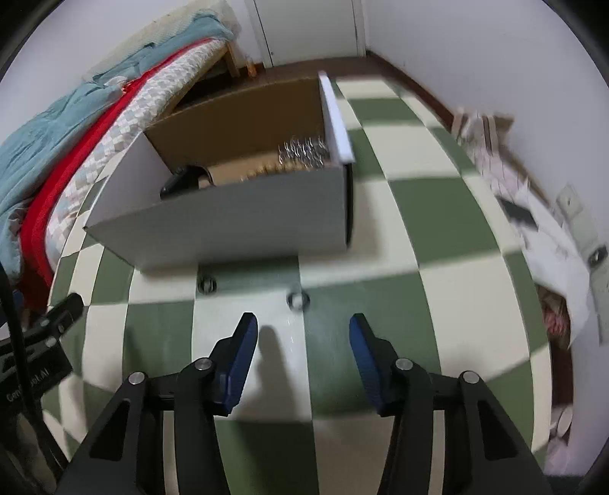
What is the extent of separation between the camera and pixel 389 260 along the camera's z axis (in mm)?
144

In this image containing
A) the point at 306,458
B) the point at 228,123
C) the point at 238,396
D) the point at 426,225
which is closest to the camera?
the point at 238,396

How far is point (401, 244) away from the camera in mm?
148

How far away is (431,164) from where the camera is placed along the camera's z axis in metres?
0.178

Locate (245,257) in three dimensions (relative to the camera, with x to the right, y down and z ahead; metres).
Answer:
(-0.039, -0.001, 0.158)

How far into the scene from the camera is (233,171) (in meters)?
0.207

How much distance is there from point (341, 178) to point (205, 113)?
6.18 inches

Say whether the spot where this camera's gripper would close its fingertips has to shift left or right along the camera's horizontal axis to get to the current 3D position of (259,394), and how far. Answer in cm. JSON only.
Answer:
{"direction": "left", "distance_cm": 2.6}

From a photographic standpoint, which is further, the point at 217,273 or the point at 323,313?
the point at 217,273

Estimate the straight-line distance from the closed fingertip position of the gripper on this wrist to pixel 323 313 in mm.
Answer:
14

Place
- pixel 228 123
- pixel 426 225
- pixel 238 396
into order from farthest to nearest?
pixel 228 123, pixel 426 225, pixel 238 396

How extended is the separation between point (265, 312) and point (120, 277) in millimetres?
158

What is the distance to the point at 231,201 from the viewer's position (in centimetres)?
10.7

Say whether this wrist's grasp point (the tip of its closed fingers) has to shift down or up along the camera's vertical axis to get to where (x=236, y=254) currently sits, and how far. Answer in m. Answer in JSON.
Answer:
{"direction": "up", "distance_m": 0.039}

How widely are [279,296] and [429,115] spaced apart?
0.896ft

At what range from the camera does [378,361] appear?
0.077 m

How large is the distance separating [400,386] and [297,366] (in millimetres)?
70

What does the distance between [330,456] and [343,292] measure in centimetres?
10.1

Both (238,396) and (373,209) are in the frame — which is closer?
(238,396)

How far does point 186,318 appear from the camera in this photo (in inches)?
5.79

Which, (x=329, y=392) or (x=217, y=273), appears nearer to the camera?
(x=329, y=392)

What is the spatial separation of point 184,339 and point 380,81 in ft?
1.362

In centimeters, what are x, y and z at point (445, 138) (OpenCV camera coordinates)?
(15.3, -12.9, 19.5)

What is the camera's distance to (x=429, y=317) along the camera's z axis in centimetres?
12.4

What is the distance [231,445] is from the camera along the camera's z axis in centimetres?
10.4

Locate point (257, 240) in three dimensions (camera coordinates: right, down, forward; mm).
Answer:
(-27, -11, 138)

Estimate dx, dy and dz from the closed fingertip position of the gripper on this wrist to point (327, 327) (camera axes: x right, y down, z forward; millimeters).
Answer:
(13, 3, 2)
